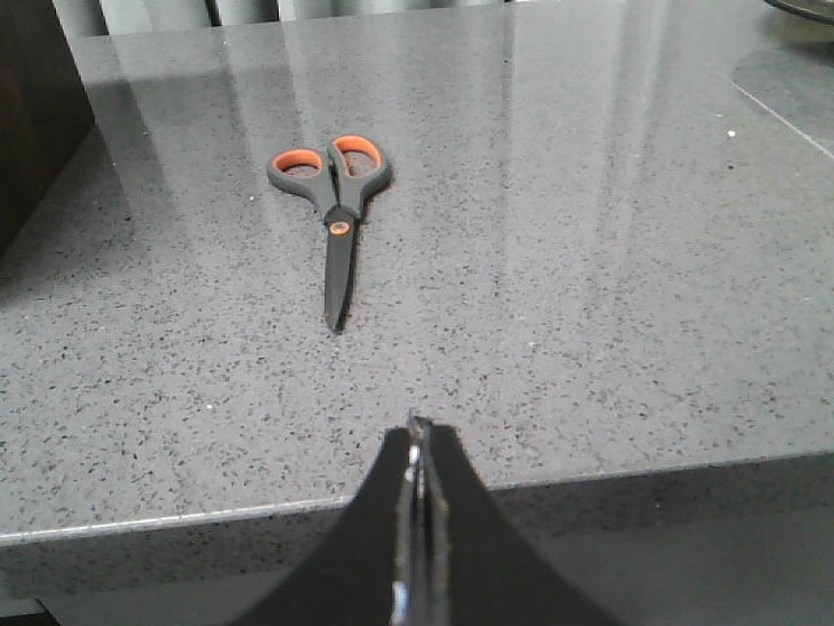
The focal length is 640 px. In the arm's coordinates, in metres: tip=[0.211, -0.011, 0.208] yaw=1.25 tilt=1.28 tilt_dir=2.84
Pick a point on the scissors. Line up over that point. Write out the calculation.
Scissors: pixel (329, 179)
Spot straight below the gripper: below the image
Offset right in the image ≈ -0.061 m
Offset up in the image ≈ 0.293 m
Image right, in the arm's axes = (cos(yaw), sin(yaw)) = (cos(1.25), sin(1.25)) = (0.315, 0.949)
Image up, in the arm's axes = (-sin(yaw), cos(yaw)) = (-0.949, 0.315)
Move = offset right · image right + offset up · image up = -0.061 · (0.315, 0.949) + 0.293 · (-0.949, 0.315) = (-0.297, 0.034) m
New position = tip + move = (0.211, -0.011) + (-0.297, 0.034) = (-0.086, 0.023) m
Length of the move = √((-0.297)² + 0.034²) = 0.299 m
Lined up before the move (within 0.02 m)? 0.299 ≥ 0.02, so no
